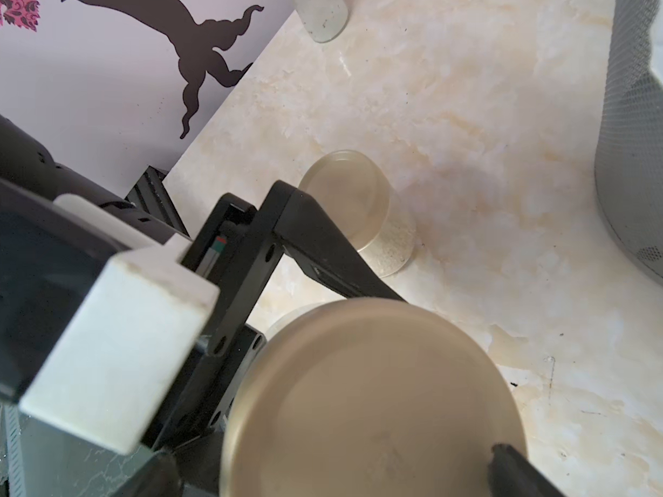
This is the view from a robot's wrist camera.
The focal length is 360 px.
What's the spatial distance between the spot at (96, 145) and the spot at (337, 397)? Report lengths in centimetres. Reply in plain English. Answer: 67.6 centimetres
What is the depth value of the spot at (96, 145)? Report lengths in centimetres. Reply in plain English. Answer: I'd estimate 61.0 centimetres.
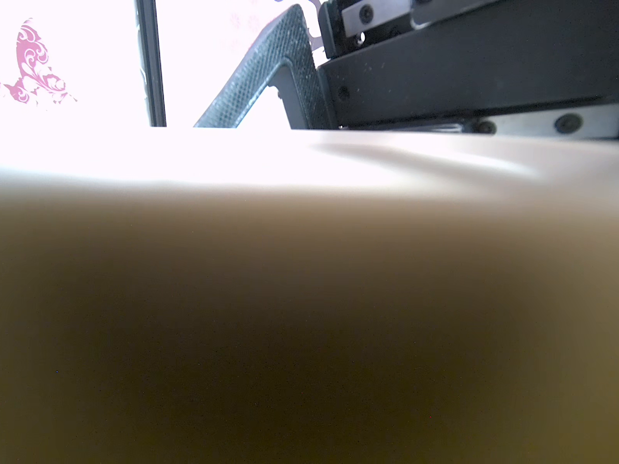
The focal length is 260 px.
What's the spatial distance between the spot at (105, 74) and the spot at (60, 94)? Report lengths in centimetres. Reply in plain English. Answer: 11.4 centimetres
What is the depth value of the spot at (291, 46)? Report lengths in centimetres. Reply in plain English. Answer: I'd estimate 8.5 centimetres.
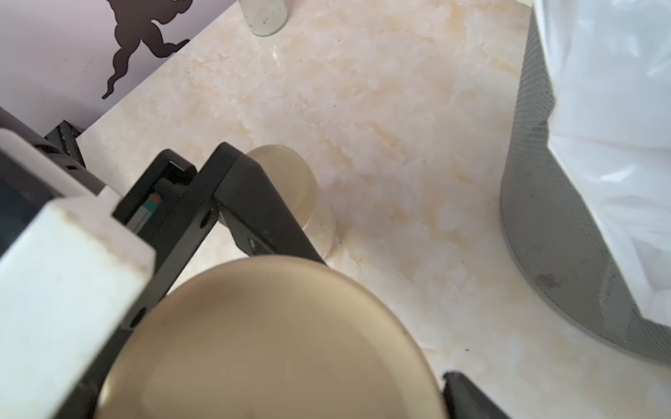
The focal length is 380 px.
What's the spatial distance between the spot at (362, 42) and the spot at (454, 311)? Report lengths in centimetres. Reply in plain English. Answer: 33.4 centimetres
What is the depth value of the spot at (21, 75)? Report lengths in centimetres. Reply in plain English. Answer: I'd estimate 51.5 centimetres.
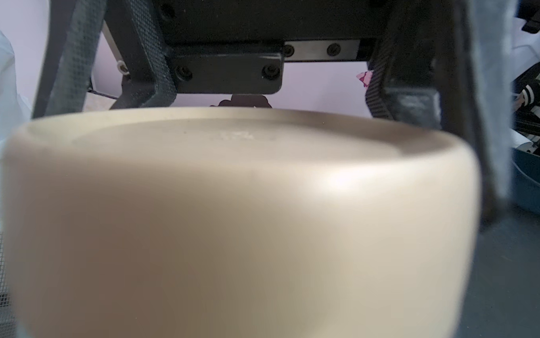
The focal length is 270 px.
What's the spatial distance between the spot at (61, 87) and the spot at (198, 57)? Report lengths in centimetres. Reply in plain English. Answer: 5.7 centimetres
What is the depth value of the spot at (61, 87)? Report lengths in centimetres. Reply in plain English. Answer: I'd estimate 5.7 centimetres.
